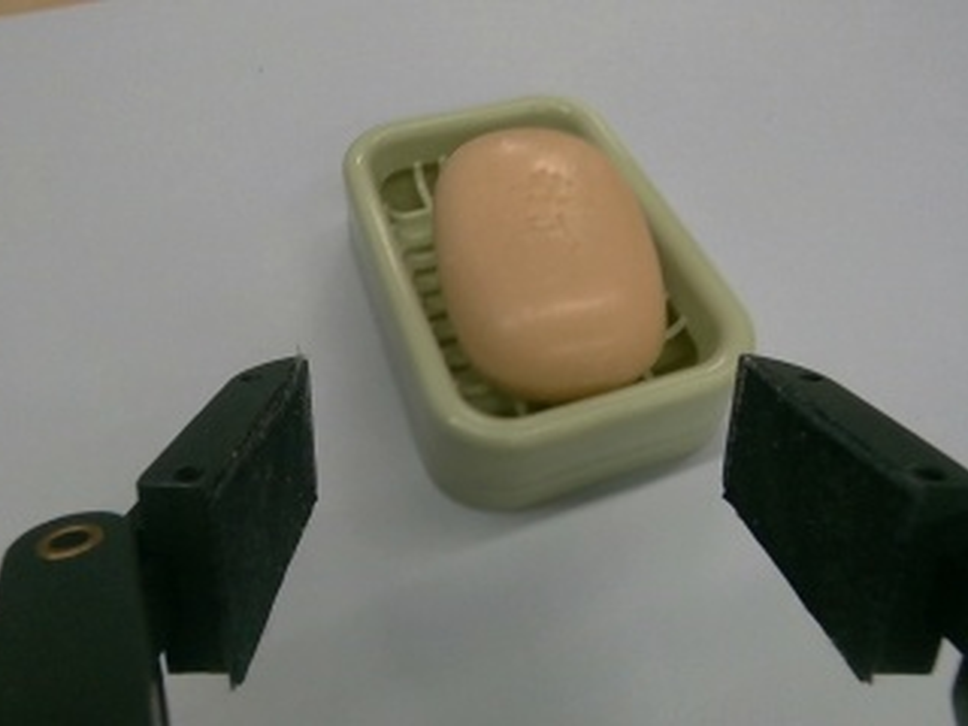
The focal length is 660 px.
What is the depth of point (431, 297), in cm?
18.1
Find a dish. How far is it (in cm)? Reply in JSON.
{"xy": [536, 446], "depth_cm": 14.7}
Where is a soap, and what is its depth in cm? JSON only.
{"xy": [546, 261], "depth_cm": 15.8}
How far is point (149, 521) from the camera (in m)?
0.067
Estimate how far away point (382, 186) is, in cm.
21.0
